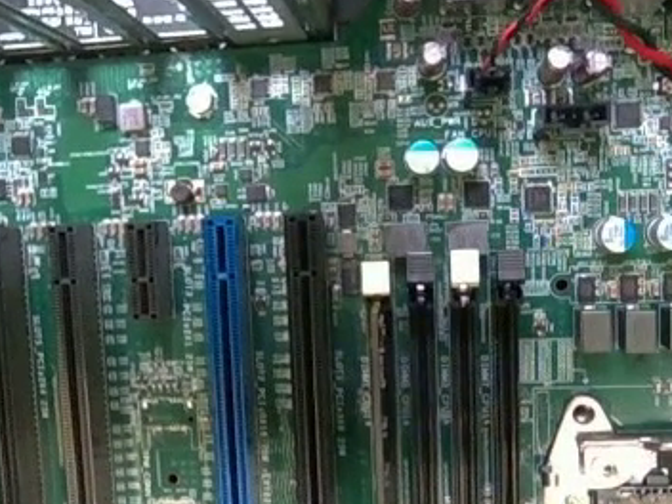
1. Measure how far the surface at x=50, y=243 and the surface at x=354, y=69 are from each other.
A string stretched from the surface at x=50, y=243 to the surface at x=354, y=69 would measure 8.8 centimeters.
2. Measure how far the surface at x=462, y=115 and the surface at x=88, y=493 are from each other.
A string stretched from the surface at x=462, y=115 to the surface at x=88, y=493 would measure 13.8 centimeters.
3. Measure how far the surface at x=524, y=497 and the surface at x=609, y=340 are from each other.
A string stretched from the surface at x=524, y=497 to the surface at x=609, y=340 would measure 4.6 centimeters.
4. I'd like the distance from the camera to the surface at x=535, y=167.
The camera is separated from the surface at x=535, y=167 by 18.7 centimeters.
